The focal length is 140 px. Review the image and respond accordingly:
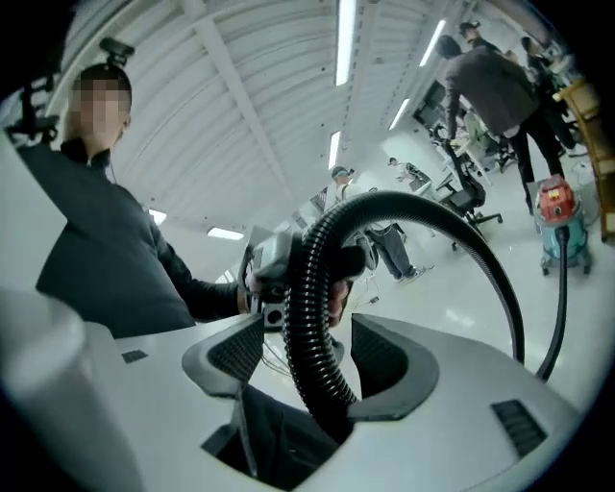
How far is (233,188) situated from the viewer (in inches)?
100.45

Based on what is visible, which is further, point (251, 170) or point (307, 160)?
point (307, 160)

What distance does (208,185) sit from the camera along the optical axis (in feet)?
6.888

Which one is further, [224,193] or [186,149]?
[224,193]

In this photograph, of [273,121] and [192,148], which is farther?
[273,121]

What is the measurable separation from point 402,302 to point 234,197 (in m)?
3.294

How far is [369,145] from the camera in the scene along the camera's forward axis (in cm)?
429.0

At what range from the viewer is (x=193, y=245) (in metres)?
3.025

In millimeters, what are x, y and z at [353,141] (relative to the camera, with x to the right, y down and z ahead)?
(1471, -3047, 3711)

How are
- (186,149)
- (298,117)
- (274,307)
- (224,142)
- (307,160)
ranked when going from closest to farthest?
(274,307) → (186,149) → (224,142) → (298,117) → (307,160)

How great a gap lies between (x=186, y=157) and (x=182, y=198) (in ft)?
2.402

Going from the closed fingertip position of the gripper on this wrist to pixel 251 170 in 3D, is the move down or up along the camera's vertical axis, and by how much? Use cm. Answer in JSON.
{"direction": "up", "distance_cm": 143.1}

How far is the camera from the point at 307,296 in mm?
92

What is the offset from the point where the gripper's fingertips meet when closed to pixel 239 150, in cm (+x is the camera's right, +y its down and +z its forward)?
(-100.6, -152.8, 185.8)

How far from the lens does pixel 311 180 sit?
4.248 metres

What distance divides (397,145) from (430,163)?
1.261 m

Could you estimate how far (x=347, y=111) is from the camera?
2525 mm

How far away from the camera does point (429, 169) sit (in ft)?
11.461

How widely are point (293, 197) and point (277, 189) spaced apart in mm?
938

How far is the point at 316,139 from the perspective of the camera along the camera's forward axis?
284.6 centimetres

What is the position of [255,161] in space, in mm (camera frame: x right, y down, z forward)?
(-885, -1485, 2373)

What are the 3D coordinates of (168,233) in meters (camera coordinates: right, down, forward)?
(-2.590, -0.203, 2.192)

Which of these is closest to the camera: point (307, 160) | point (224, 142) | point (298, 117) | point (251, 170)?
point (224, 142)

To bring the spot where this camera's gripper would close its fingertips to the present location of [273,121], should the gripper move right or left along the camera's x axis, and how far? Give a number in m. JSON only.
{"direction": "left", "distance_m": 0.471}

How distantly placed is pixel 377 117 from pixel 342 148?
1.594 meters

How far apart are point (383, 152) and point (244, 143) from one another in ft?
14.464

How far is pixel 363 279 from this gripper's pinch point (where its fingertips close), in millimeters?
3093
